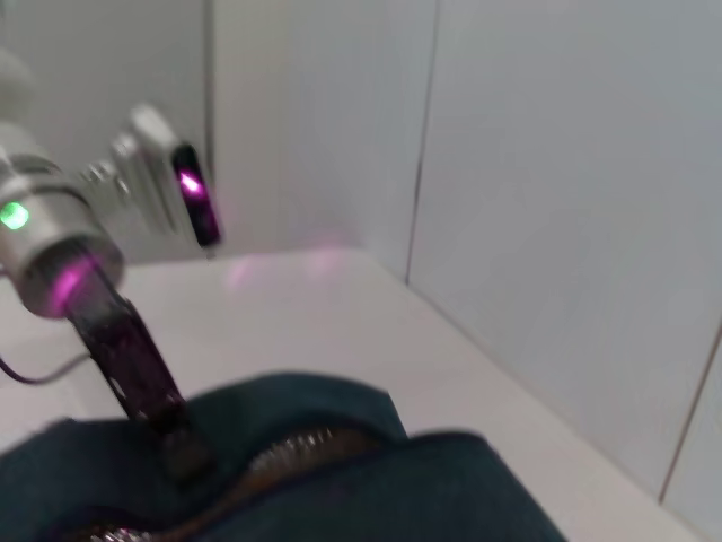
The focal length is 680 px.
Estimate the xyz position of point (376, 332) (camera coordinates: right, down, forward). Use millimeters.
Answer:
(8, 63, 726)

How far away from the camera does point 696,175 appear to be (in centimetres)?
45.5

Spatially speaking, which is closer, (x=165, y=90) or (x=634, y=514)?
(x=634, y=514)

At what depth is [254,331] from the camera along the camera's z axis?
2.309ft

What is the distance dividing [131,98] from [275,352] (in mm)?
897

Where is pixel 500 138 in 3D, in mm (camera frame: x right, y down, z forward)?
(118, -120, 612)

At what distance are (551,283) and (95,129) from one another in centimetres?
109.7

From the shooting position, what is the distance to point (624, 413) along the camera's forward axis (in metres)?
0.538

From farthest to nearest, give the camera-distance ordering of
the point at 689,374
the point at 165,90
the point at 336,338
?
the point at 165,90 > the point at 336,338 > the point at 689,374

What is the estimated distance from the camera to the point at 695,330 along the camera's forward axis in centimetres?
47.3

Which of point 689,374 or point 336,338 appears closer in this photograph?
point 689,374

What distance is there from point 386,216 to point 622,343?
1.238 ft

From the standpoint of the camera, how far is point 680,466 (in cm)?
49.5

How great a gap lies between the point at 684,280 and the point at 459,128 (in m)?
0.271

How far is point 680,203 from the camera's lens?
1.536ft

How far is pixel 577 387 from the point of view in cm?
58.4

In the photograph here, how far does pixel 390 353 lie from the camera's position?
0.686m
